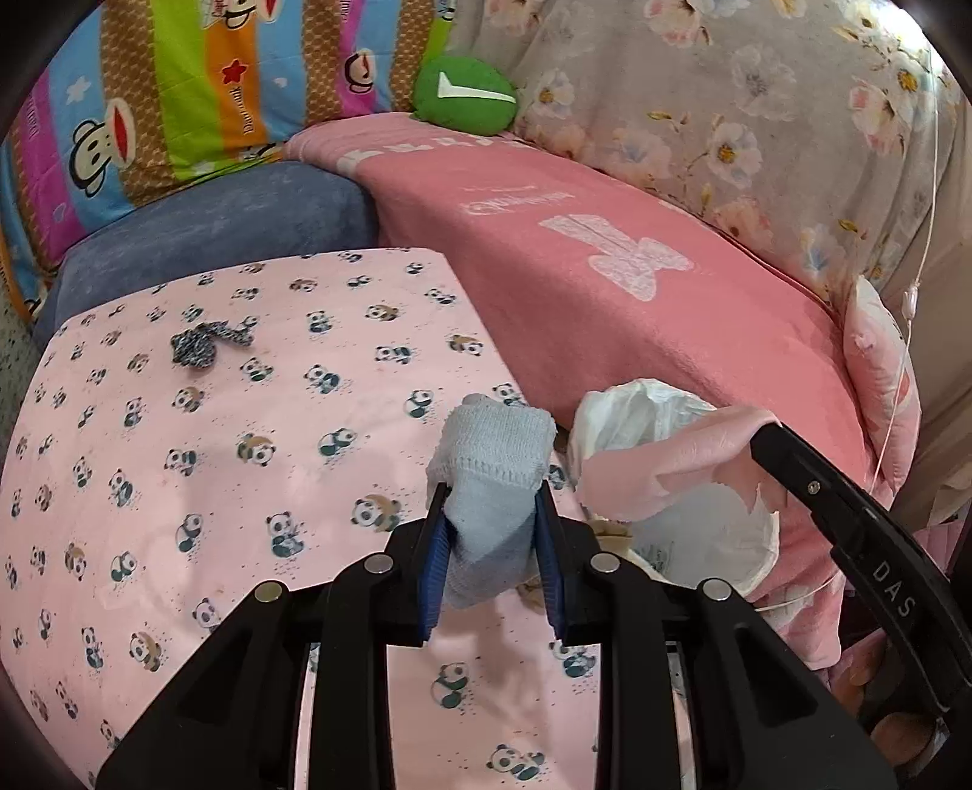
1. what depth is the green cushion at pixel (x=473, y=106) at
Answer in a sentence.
The depth is 92.3 cm.
